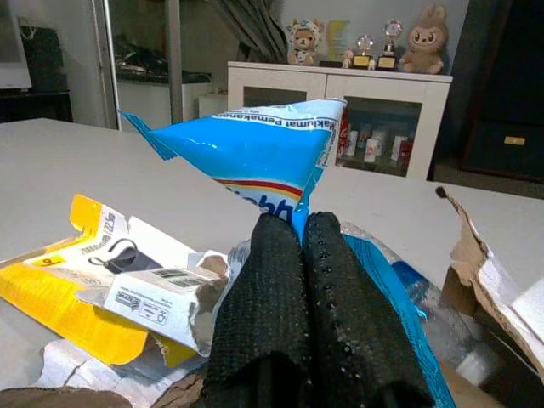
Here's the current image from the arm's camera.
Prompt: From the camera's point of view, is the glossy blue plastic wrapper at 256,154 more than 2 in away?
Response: Yep

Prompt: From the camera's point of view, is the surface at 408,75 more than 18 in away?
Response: Yep

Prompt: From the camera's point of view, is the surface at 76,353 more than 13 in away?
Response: Nope

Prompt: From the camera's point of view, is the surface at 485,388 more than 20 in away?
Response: Nope

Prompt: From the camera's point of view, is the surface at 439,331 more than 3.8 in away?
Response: Yep

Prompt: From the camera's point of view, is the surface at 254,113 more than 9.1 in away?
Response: Nope

